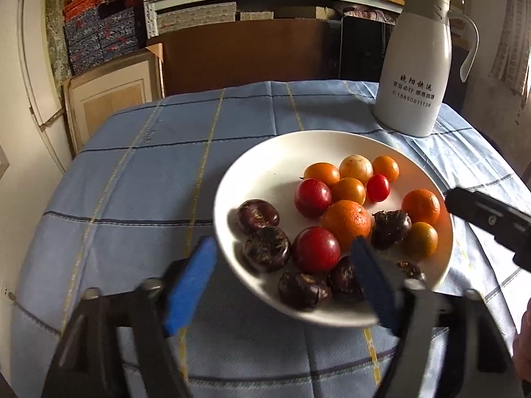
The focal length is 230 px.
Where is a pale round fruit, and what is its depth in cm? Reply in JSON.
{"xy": [355, 168], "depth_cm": 25.5}
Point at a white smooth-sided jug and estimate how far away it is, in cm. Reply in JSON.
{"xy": [414, 78], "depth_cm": 31.9}
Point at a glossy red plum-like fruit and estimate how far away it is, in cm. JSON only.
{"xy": [316, 249], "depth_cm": 16.9}
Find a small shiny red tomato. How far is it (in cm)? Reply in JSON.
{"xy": [377, 187], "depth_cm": 24.3}
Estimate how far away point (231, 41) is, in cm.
90.4
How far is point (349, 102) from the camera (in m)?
0.472
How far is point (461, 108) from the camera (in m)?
1.115
